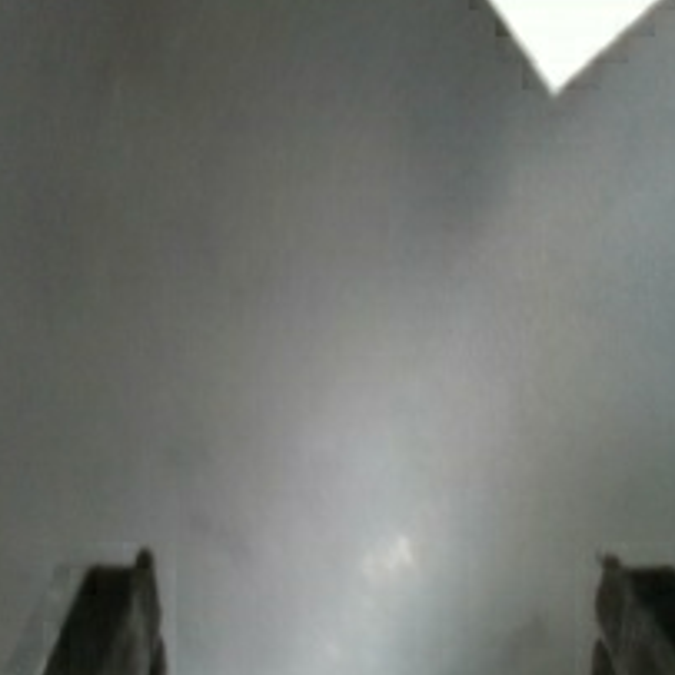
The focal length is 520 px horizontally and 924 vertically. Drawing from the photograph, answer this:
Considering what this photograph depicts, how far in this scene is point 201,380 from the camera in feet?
0.404

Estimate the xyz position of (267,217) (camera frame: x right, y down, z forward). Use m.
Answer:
(-0.015, -0.014, 0.111)

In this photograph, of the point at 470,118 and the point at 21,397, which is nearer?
the point at 470,118

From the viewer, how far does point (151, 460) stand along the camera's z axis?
0.426 ft

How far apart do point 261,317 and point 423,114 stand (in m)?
0.043

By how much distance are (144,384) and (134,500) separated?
0.067 feet

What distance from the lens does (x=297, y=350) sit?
0.395 ft

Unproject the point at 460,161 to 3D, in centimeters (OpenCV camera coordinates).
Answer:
(2.5, -2.0, 10.7)

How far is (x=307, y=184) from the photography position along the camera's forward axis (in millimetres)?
109

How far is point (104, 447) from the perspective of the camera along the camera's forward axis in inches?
5.07

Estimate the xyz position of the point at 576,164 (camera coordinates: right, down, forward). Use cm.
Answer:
(4.9, -2.0, 10.7)

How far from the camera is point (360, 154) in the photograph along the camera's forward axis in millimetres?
107

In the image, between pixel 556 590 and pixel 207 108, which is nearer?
pixel 207 108

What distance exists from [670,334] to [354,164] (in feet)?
0.244

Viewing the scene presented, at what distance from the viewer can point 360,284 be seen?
0.378ft

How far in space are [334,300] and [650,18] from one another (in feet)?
0.227

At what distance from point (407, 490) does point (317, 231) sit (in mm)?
45

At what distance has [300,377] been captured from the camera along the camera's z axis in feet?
0.401

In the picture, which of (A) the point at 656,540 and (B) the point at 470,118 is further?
(A) the point at 656,540

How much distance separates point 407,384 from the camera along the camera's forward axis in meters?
0.122

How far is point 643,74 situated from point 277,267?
0.076 m
